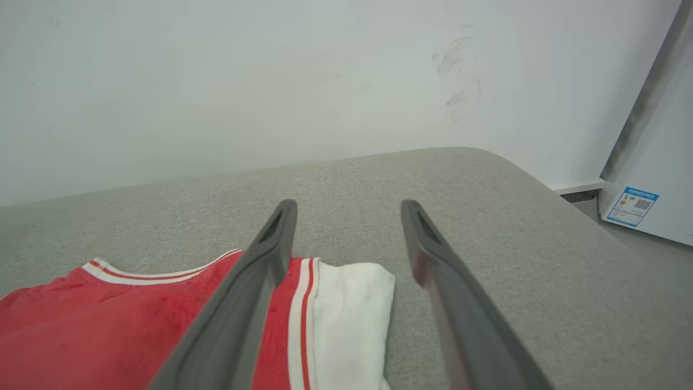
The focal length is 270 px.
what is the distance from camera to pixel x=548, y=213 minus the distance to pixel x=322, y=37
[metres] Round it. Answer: About -0.20 metres
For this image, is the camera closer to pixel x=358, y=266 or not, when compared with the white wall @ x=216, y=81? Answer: Yes
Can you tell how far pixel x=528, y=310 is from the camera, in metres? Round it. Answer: About 0.19 metres
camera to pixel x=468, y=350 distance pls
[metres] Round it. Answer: About 0.06 metres
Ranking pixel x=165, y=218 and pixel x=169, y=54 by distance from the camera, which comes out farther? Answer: Pixel x=169, y=54
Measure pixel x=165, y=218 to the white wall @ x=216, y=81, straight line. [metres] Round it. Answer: About 0.32 metres
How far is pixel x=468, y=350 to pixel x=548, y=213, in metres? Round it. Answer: About 0.30 metres
